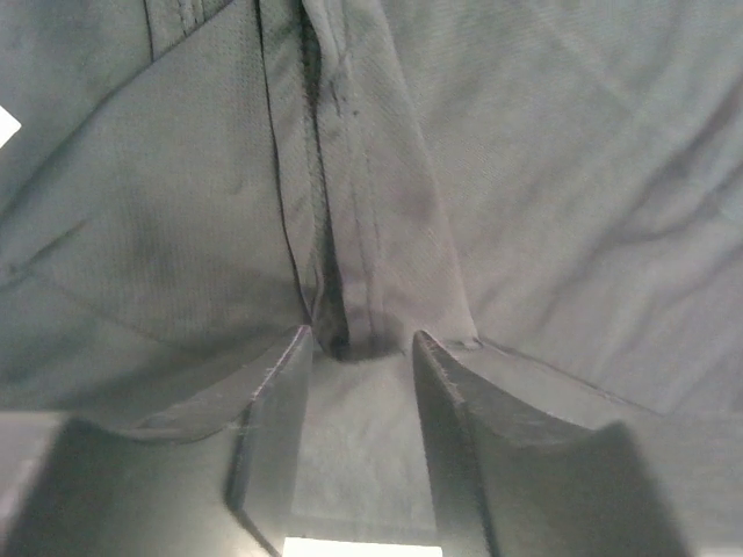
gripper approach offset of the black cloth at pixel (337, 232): 3.4 cm
